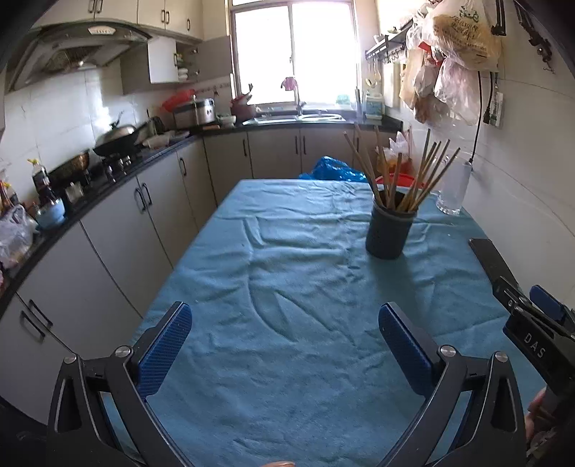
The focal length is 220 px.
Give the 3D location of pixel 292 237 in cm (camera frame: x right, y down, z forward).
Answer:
(1.2, -0.4, 43.5)

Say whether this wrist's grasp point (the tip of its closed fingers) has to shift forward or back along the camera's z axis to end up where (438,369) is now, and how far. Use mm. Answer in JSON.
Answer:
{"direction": "back", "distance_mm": 75}

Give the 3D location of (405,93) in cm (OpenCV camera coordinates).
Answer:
(65.9, -80.5, 88.5)

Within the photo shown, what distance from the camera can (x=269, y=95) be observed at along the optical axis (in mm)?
1761

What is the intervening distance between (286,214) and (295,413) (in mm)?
403

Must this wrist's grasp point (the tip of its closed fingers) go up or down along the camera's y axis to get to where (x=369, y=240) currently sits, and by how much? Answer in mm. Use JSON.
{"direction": "up", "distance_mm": 33}

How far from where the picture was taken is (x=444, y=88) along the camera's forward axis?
478mm

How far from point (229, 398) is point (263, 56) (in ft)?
7.58

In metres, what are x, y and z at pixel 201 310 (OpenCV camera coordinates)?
(-0.124, 0.105, 0.298)

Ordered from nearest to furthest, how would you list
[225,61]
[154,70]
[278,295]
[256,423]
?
[256,423] < [278,295] < [154,70] < [225,61]

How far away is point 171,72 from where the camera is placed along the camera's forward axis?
118.4 centimetres

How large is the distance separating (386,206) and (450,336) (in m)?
0.24

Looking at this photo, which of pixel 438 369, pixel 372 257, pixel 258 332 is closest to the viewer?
pixel 438 369

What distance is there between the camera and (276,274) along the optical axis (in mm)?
356

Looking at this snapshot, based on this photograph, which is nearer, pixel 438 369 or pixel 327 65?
pixel 438 369

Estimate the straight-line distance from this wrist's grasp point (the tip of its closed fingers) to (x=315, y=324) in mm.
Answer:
172

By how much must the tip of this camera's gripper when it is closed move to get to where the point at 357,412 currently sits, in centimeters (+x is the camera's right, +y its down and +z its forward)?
(7.7, 15.2, 4.5)

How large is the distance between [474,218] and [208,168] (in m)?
1.72

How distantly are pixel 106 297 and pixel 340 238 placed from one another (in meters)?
0.96

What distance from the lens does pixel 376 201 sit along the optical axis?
1.106 feet

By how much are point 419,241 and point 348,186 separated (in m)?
0.28

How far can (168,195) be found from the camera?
1150 millimetres

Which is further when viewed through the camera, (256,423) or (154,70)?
(154,70)

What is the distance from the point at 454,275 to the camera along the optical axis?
319 millimetres

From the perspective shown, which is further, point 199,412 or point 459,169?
point 459,169

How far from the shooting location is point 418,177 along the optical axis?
32.5cm

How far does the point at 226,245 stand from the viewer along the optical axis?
42.2cm
